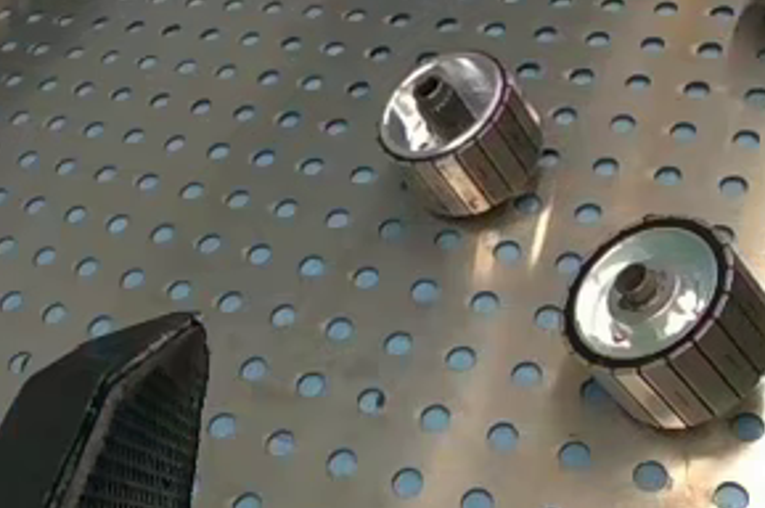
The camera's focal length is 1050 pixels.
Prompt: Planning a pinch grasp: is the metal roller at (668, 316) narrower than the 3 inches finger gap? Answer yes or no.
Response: yes

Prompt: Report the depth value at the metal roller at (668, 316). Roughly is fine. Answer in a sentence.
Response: The metal roller at (668, 316) is at a depth of 8 inches.

